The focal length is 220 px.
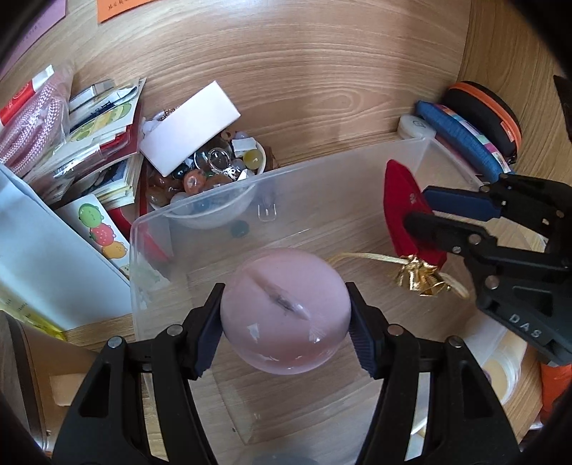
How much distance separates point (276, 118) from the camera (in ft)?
0.736

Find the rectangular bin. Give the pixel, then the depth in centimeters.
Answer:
(358,168), 15.9 centimeters

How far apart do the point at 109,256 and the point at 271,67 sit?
8.60 inches

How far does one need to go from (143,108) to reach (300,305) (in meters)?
0.210

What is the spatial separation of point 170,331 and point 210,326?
18 mm

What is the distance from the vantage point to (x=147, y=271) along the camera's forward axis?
0.143 metres

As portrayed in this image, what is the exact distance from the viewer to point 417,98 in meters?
0.270

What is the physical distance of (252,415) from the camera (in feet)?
0.363

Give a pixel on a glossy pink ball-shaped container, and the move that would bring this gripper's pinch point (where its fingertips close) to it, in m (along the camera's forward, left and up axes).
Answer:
[284,311], offset (-0.050, 0.001, 0.004)

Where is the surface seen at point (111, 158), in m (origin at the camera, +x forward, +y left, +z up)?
(0.090, 0.099, 0.042)

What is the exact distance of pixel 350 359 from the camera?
13.4 centimetres

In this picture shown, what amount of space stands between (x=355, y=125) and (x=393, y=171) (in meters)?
0.182

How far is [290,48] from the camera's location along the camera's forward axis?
0.164m

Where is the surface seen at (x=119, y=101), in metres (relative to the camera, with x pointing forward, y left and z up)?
(0.089, 0.105, 0.082)

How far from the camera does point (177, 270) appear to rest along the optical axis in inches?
6.73

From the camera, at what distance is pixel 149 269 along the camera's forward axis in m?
0.143

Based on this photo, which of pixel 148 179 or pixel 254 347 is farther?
pixel 148 179

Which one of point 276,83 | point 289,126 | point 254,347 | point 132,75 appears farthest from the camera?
point 289,126
